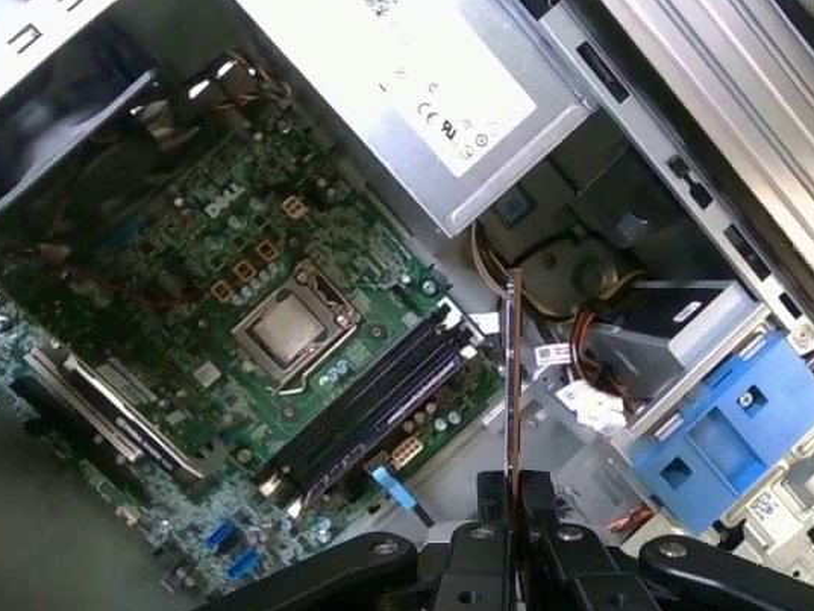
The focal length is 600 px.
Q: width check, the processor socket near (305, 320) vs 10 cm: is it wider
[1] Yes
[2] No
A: 2
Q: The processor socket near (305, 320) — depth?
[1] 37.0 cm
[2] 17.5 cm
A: 1
